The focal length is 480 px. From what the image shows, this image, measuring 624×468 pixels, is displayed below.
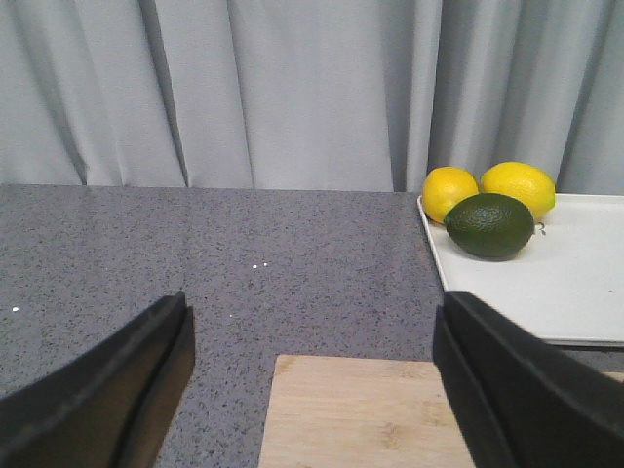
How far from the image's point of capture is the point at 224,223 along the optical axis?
0.566 m

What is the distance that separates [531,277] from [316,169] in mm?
291

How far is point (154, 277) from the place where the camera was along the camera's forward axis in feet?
1.553

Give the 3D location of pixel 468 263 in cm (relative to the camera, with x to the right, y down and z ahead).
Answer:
(16.1, 5.3, 49.5)

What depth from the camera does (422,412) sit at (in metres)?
0.320

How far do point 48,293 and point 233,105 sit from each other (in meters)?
0.289

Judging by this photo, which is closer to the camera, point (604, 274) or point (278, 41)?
point (604, 274)

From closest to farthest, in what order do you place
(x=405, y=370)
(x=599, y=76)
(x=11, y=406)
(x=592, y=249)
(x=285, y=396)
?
(x=11, y=406), (x=285, y=396), (x=405, y=370), (x=592, y=249), (x=599, y=76)

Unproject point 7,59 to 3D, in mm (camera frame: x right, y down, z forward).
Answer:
(-357, -178, 563)

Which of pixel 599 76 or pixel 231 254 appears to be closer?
pixel 231 254

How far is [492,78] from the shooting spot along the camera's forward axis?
1.952ft

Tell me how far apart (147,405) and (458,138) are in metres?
0.608

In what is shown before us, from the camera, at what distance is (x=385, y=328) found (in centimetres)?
41.2

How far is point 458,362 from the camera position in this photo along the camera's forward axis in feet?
0.328

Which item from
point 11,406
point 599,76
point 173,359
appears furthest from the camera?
point 599,76

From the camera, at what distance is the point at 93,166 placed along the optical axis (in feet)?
2.074

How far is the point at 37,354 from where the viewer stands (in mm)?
383

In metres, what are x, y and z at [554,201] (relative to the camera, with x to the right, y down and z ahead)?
(0.273, -0.012, 0.545)

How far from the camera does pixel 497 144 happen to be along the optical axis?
657 mm

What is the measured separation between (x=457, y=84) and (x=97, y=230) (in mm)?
469

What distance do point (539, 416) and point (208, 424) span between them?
0.974 feet

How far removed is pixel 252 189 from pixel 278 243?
140 mm

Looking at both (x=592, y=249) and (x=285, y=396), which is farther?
(x=592, y=249)
